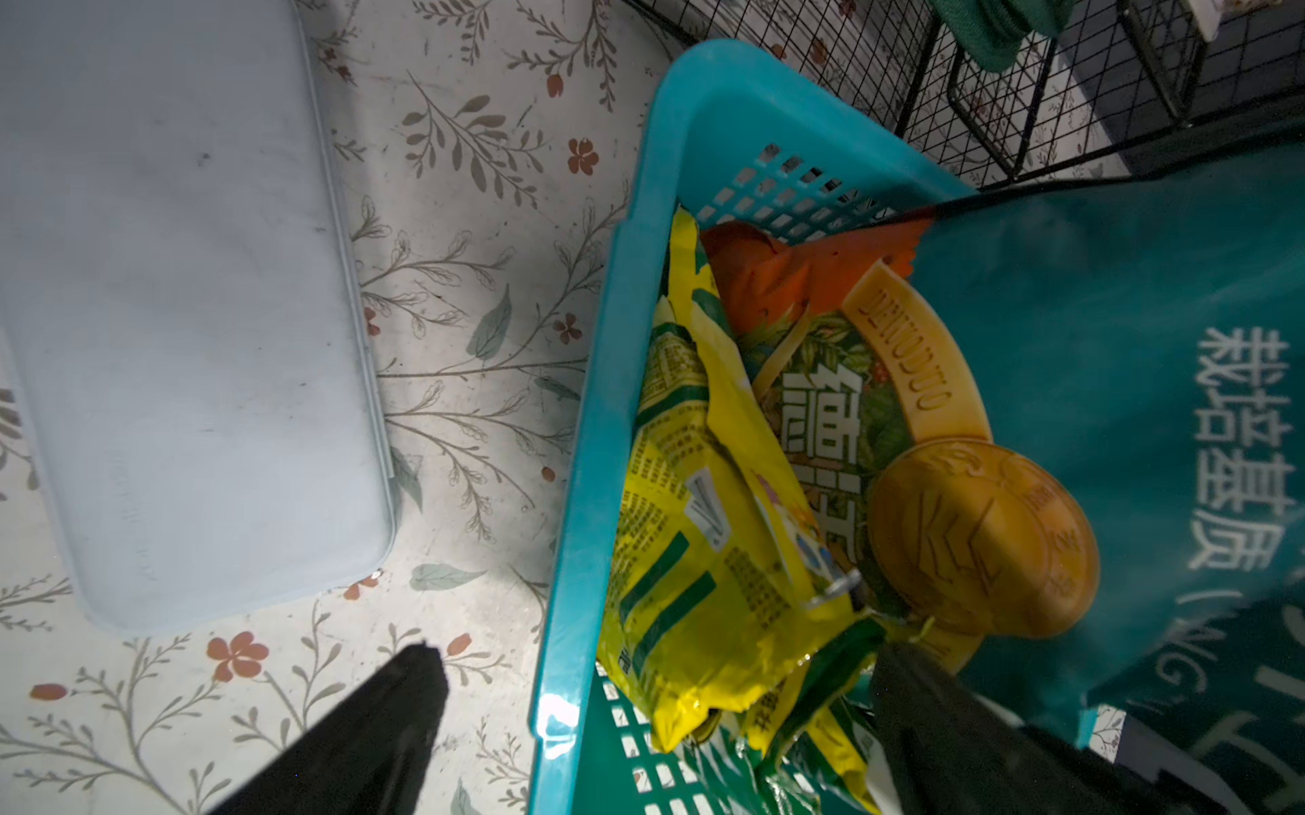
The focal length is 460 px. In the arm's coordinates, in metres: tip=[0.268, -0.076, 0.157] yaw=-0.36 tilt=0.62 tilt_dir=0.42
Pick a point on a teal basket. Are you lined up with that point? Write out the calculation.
Teal basket: at (758, 148)
Going straight down, the gripper lands at: (590, 588)
Gap right in the image ~ 0.070 m
Gap up in the image ~ 0.134 m
Image right, in the arm's axes = (cos(yaw), sin(yaw)) = (cos(-0.36), sin(-0.36)) = (0.936, -0.352)
Image up, in the arm's axes = (-sin(yaw), cos(yaw)) = (0.352, 0.936)
Move = gap right * image right + gap up * image up = 0.070 * (0.936, -0.352) + 0.134 * (0.352, 0.936) = (0.113, 0.101) m
Target = tip + move = (0.268, -0.076) + (0.113, 0.101) = (0.381, 0.025) m
Length of the move = sqrt(0.113**2 + 0.101**2) = 0.152 m
Lined up (within 0.02 m)? 0.152 >= 0.02, so no
